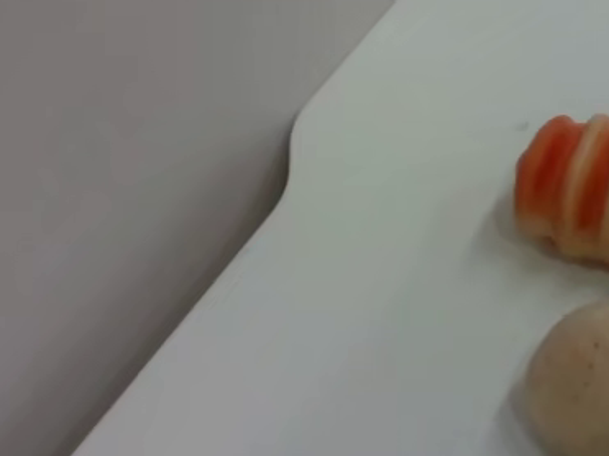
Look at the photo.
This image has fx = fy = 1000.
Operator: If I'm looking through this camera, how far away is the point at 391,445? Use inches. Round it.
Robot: It's 14 in away.
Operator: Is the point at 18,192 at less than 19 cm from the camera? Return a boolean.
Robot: False
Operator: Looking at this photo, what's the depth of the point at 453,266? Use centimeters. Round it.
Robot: Somewhere near 40 cm.
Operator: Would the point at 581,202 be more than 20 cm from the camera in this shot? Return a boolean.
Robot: True
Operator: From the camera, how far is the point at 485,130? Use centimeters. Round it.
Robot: It's about 45 cm away.
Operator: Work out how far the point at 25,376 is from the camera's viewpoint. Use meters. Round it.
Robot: I'd estimate 0.38 m.
